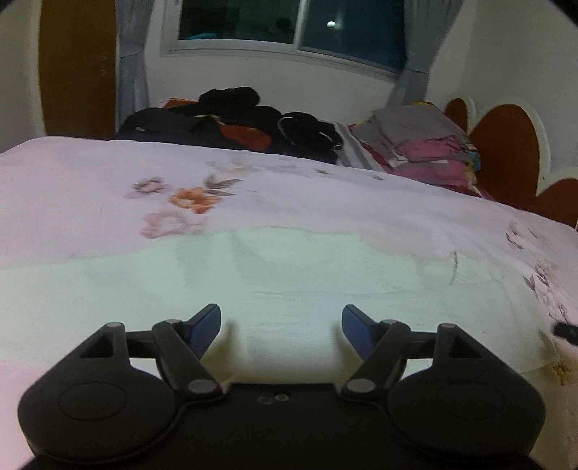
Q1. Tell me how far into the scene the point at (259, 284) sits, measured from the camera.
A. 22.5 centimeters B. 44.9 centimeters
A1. A

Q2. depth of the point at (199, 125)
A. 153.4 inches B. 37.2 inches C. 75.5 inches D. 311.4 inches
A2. B

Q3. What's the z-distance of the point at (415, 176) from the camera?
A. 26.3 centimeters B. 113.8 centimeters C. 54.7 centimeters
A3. B

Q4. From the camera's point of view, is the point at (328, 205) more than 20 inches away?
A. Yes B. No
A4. B

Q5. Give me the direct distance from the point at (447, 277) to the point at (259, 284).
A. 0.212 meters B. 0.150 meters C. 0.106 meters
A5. A

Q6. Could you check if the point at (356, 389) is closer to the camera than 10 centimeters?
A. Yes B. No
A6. A

